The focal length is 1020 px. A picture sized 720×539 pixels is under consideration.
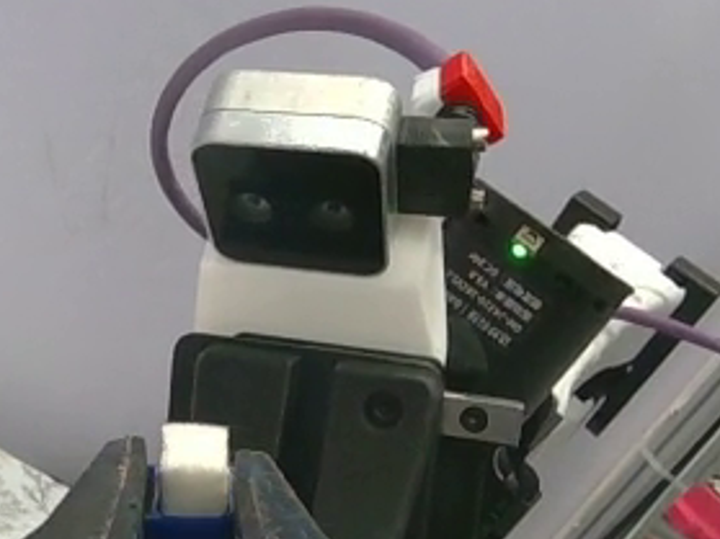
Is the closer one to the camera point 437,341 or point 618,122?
point 437,341

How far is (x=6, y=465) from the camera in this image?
2.241ft

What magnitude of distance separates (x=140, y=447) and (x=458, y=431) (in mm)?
99

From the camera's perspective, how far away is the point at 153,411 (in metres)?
0.747

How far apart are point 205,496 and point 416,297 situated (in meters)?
0.112

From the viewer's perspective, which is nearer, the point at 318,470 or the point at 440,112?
the point at 318,470

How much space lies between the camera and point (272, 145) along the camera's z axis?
207mm

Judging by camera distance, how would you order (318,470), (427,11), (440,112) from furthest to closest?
1. (427,11)
2. (440,112)
3. (318,470)

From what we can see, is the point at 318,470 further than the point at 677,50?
No

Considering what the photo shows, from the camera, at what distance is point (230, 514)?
0.122 meters

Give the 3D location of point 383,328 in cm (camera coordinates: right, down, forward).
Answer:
(0.5, 1.3, 23.0)

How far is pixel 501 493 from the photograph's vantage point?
0.327 metres

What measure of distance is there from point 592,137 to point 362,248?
1.748 ft

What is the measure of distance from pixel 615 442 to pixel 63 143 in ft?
1.502

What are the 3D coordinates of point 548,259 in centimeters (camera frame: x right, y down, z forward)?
(5.0, -0.2, 28.7)

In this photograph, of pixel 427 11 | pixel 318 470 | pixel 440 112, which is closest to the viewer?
pixel 318 470

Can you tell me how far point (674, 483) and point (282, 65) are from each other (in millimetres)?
412

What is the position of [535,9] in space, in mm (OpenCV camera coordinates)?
(111, -169, 700)

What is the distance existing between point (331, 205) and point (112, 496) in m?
0.113

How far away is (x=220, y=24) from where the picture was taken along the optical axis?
679 mm

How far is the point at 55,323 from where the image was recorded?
2.368ft

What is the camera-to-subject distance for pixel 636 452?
774 millimetres

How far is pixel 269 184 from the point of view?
0.214m
